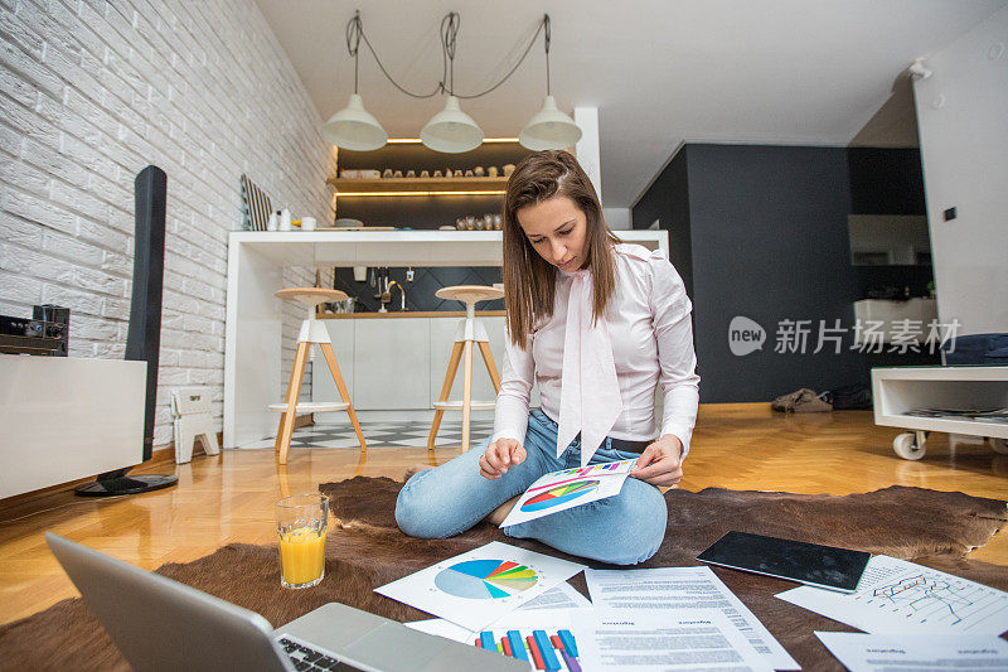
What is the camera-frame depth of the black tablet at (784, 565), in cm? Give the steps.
Edges: (707, 548), (863, 574)
Real size parallel to the image plane ≈ 26.7 cm
Size in the image = √((863 − 707)² + (574 − 548)²) = 158 px
Focal length ≈ 530 px
Depth = focal length × real size ÷ size in the image = 530 × 26.7 ÷ 158 = 89.6 cm
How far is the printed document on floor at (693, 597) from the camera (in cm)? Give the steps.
Edges: (587, 587), (799, 665)
Real size parallel to the image plane ≈ 32.7 cm
Size in the image = √((799 − 587)² + (665 − 587)²) = 226 px
Depth = focal length × real size ÷ size in the image = 530 × 32.7 ÷ 226 = 76.7 cm
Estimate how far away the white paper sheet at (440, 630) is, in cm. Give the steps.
Edges: (405, 623), (475, 641)
Real size parallel to the image plane ≈ 9.1 cm
Size in the image = √((475 − 405)² + (641 − 623)²) = 72 px
Depth = focal length × real size ÷ size in the image = 530 × 9.1 ÷ 72 = 67.0 cm
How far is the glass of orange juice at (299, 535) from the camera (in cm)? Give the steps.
Edges: (301, 494), (306, 588)
Real size parallel to the image plane ≈ 14.8 cm
Size in the image = √((306 − 301)² + (588 − 494)²) = 94 px
Depth = focal length × real size ÷ size in the image = 530 × 14.8 ÷ 94 = 83.4 cm
